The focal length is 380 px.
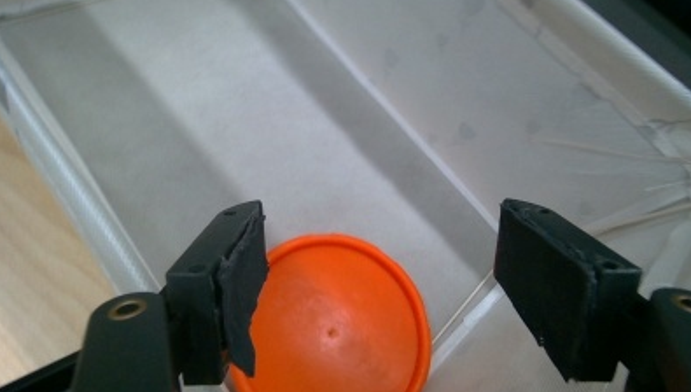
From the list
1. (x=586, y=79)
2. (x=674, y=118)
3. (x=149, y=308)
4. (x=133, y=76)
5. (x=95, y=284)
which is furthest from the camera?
(x=133, y=76)

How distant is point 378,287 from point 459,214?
0.389 ft

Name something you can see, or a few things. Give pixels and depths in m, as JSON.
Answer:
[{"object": "orange disc", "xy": [338, 324], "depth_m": 0.279}]

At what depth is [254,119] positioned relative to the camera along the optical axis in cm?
35.3

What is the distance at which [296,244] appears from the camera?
0.290 meters

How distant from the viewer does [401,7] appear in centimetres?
32.5

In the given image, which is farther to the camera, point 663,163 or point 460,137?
point 460,137

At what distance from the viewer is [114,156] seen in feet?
1.014

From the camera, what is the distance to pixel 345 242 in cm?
29.9

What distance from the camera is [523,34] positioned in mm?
260

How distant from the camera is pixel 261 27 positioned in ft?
1.315

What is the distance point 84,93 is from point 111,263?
291 mm

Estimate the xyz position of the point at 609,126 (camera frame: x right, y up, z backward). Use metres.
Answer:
(0.175, 0.046, -0.248)

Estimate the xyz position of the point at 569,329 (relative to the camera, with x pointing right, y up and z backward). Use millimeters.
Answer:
(44, -26, -73)

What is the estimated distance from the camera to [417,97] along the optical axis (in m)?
0.363

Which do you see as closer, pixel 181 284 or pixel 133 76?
pixel 181 284

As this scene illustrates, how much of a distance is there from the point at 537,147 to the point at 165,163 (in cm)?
30.1

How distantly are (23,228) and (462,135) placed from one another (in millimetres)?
354
